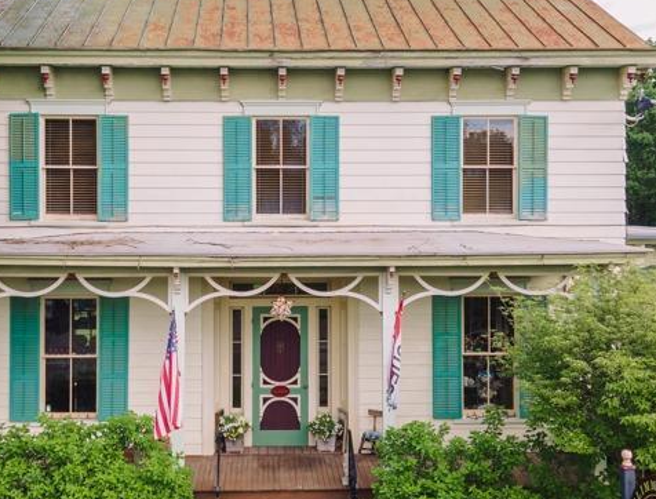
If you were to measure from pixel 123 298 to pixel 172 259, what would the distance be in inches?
69.5

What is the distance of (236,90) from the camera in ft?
33.3

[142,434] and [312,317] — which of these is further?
[312,317]

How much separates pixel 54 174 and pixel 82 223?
3.13ft

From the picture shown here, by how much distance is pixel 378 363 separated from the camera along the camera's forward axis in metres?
10.6

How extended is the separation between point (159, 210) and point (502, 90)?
5942mm

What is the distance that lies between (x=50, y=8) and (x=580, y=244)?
9.92 meters

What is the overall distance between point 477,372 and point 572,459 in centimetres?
244

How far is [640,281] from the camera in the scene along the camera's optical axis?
8.18 m

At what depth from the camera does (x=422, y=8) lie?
472 inches

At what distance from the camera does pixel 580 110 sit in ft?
35.3

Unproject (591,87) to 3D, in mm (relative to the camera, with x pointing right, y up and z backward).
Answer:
(4282, 2676, -10749)

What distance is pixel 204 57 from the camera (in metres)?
9.70

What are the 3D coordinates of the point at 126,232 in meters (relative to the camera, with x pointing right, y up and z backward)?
(-3.23, 0.28, -9.94)

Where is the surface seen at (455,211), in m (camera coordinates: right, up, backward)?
(2.05, 0.64, -10.68)

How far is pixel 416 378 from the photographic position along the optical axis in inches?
417

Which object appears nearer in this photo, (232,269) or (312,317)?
(232,269)

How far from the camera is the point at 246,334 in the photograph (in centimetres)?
1076

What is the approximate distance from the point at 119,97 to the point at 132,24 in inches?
65.8

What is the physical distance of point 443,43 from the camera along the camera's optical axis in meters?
10.7
